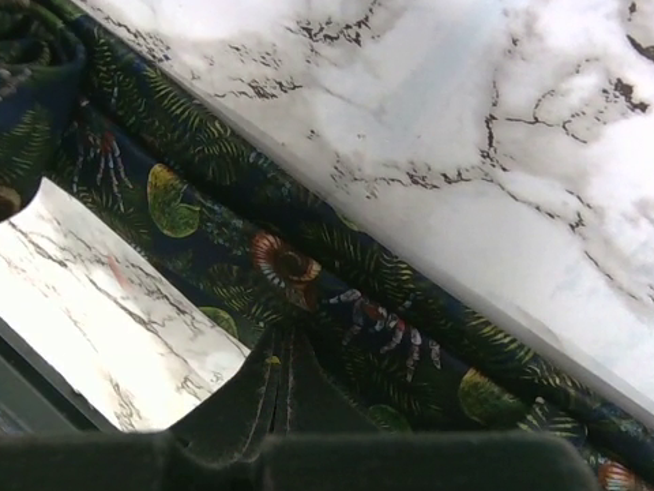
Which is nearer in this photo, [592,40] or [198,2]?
[592,40]

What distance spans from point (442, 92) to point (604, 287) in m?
0.05

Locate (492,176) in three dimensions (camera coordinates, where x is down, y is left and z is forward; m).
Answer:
(-0.013, -0.032, 0.107)

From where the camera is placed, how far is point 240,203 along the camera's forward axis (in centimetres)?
13.2

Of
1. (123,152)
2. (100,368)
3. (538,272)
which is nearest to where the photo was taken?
(538,272)

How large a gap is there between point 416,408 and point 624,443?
45 mm

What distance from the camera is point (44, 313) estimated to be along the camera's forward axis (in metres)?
0.22

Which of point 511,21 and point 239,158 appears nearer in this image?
point 511,21

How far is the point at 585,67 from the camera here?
9.1cm

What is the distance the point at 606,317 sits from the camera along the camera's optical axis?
0.11 metres

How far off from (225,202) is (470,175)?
0.06 meters

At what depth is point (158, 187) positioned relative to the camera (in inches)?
5.37

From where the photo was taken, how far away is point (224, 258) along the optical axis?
137mm

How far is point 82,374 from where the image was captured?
22.6cm

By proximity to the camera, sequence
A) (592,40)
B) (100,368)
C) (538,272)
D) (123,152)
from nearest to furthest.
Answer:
(592,40) → (538,272) → (123,152) → (100,368)

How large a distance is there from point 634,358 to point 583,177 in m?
0.04

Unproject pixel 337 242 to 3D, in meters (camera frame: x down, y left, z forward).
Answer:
(-0.001, -0.002, 0.125)

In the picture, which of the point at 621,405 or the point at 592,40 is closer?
the point at 592,40

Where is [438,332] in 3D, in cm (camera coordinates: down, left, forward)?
(2.0, -2.5, 12.2)

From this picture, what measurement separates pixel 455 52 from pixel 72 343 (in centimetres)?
19.1

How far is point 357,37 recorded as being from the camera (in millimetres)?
106

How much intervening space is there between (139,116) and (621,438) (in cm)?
13.4

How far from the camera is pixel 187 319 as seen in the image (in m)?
0.17
